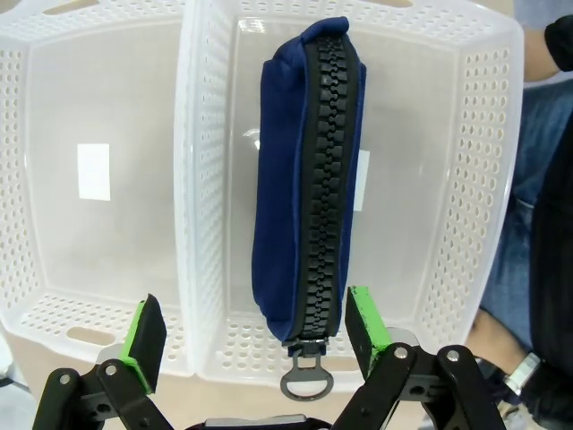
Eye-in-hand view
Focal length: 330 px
In camera coordinates, point (90, 408) has a depth of 8.5 cm.
A string stretched from point (416, 147) to point (454, 145) would measure 3.4 cm.
The Euclidean distance from point (138, 97) to point (98, 194) measures 10.2 cm.
